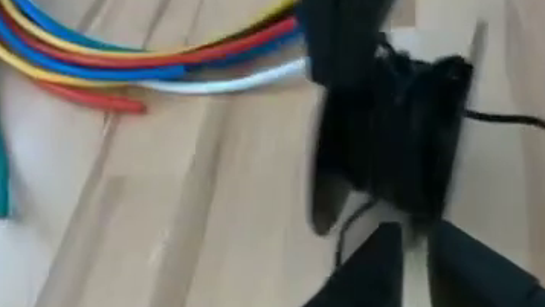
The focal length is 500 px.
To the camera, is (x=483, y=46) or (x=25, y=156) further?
(x=25, y=156)

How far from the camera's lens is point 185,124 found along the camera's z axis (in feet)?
0.706

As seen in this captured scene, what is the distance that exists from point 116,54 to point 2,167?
0.067 metres

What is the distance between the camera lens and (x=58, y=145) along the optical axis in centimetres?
23.0

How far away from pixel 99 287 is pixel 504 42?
179mm

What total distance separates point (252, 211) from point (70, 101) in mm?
115

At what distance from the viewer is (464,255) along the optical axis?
0.259 feet

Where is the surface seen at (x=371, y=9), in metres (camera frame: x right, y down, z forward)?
(0.021, -0.030, 0.102)

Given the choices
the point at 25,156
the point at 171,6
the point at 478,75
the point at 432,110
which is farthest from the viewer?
the point at 171,6

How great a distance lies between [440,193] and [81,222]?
0.139 meters

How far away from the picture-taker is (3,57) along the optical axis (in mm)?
258

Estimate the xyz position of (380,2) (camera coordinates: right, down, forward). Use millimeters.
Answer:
(23, -31, 101)

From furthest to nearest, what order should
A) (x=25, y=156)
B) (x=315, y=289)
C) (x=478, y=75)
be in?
(x=25, y=156)
(x=478, y=75)
(x=315, y=289)

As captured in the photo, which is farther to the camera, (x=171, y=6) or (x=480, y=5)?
(x=171, y=6)

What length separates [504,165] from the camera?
159mm

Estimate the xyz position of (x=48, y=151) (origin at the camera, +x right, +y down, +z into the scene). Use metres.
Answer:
(-0.094, 0.000, 0.230)

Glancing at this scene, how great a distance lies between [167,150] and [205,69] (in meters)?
0.042

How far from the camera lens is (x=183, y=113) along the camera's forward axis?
0.219 m

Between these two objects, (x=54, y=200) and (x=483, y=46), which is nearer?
(x=483, y=46)

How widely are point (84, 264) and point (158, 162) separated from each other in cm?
4.6

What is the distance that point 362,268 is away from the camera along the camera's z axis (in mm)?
78

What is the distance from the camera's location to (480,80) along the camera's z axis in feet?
0.597

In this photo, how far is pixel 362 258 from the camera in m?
0.082
